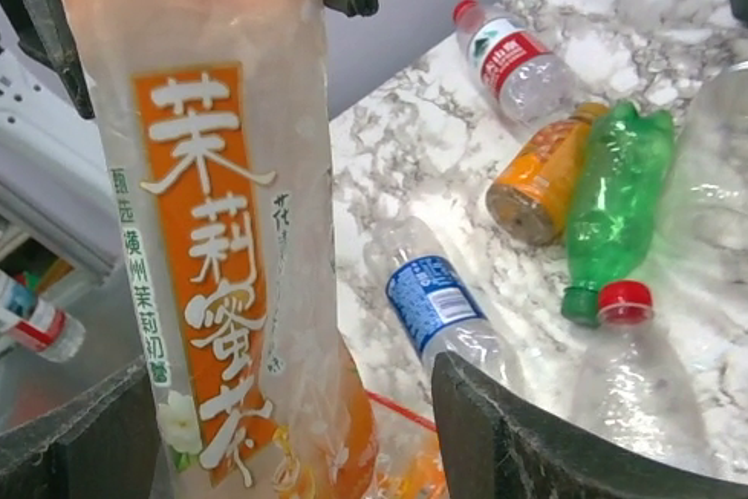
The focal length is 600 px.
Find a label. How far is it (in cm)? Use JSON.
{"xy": [430, 300], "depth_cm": 43.6}
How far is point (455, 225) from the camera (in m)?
0.549
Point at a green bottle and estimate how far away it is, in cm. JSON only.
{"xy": [630, 144], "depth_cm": 41.3}
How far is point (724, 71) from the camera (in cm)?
39.7
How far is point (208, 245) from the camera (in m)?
0.105
